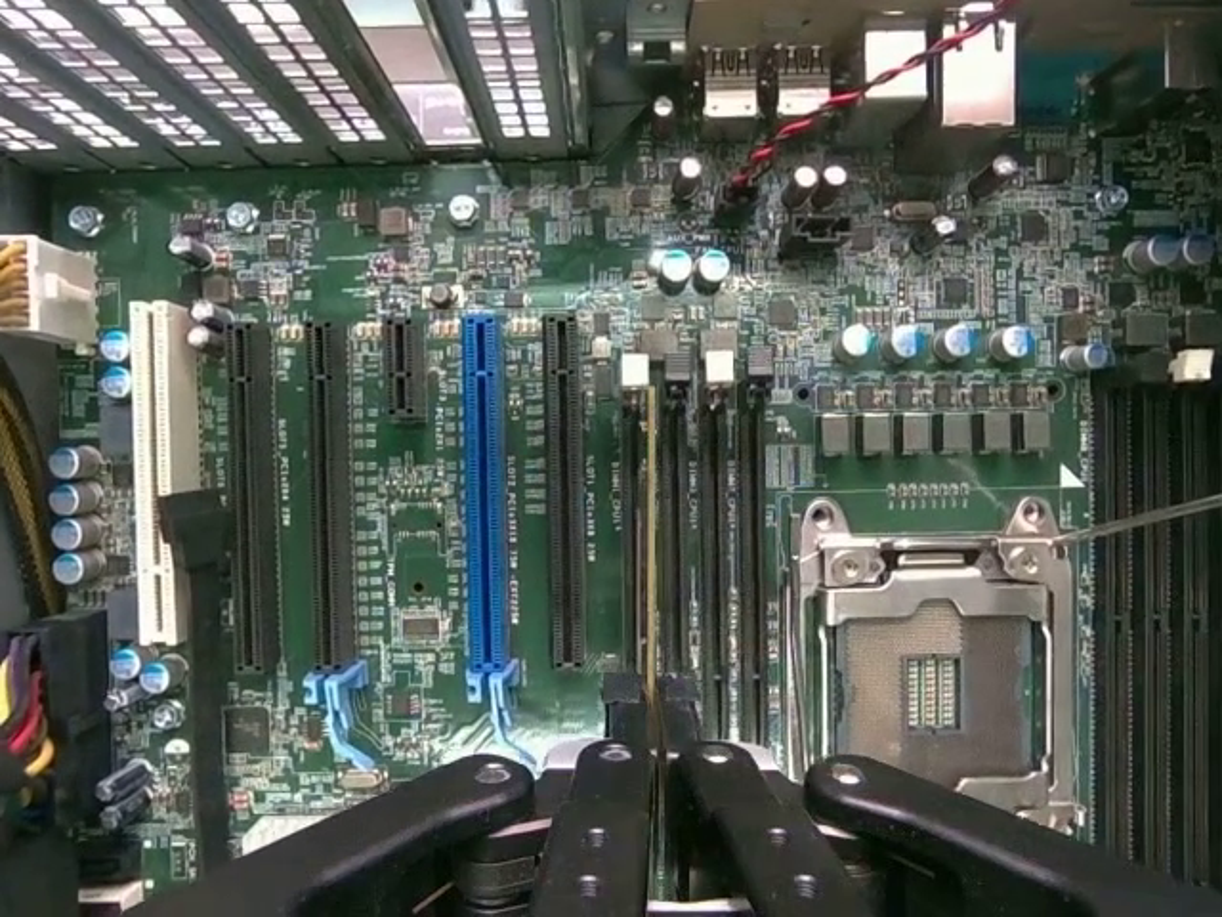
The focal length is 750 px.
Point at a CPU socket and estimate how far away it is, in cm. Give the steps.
Location: (930, 669)
Edge pixels: (810, 666), (1075, 663)
Apparent size = √((1075 − 810)² + (666 − 663)²) = 265 px
Real size ≈ 7.1 cm
Distance = focal length × real size / apparent size = 750 × 7.1 / 265 = 20.1 cm
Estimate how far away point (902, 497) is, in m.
0.199
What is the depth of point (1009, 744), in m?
0.198
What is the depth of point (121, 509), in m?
0.201
